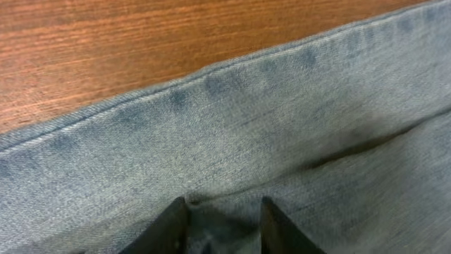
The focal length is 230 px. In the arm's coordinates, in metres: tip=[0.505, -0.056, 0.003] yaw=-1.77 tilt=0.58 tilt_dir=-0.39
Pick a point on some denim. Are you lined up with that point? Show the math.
Denim: at (307, 123)
Where the gripper would land: (221, 205)
Error right in the picture ≈ 0.043 m
Error up in the picture ≈ 0.037 m
Picture right, in the arm's axes = (cos(yaw), sin(yaw)) = (cos(-1.77), sin(-1.77)) = (-0.198, -0.980)
Picture up, in the arm's axes = (-sin(yaw), cos(yaw)) = (0.980, -0.198)
Move = error right · picture right + error up · picture up = 0.043 · (-0.198, -0.980) + 0.037 · (0.980, -0.198) = (0.028, -0.049) m
Target = tip + move = (0.505, -0.056) + (0.028, -0.049) = (0.533, -0.105) m
Distance to move = √(0.028² + (-0.049)²) = 0.056 m
Lined up (within 0.02 m)? 0.056 ≥ 0.02, so no
